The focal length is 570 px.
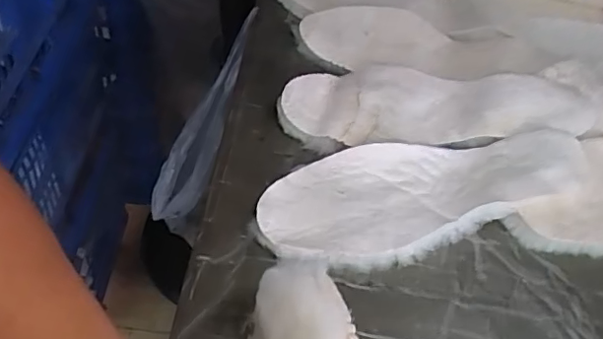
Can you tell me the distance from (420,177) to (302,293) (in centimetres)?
20.3

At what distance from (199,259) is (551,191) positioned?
29.0cm

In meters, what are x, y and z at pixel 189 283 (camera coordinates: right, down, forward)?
(-0.076, 0.077, 0.384)

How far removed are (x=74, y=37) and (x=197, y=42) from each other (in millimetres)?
221

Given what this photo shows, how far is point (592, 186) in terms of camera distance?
0.48 m

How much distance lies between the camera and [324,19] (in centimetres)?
56.5

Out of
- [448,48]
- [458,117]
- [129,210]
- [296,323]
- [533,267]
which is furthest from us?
[129,210]

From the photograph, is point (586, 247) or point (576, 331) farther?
point (586, 247)

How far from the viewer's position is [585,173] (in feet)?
1.58

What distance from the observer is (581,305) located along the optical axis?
0.43m

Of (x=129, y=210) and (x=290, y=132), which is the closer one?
(x=290, y=132)

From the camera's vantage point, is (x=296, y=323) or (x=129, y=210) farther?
(x=129, y=210)

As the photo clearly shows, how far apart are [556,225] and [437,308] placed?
0.13 meters

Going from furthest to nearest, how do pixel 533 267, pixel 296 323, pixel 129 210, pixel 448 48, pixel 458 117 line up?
pixel 129 210 > pixel 448 48 > pixel 458 117 > pixel 533 267 > pixel 296 323

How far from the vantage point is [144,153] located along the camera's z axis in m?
1.14

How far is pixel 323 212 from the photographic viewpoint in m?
0.42

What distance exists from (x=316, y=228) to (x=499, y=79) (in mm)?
248

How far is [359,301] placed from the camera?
398 millimetres

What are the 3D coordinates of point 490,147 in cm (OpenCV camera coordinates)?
(16.6, -1.9, 49.7)

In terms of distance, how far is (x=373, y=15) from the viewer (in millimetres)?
578

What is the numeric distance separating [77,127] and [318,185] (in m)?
0.58

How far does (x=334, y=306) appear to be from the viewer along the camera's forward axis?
27.8 centimetres

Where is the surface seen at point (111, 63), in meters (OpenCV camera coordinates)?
(-0.349, -0.195, 1.038)
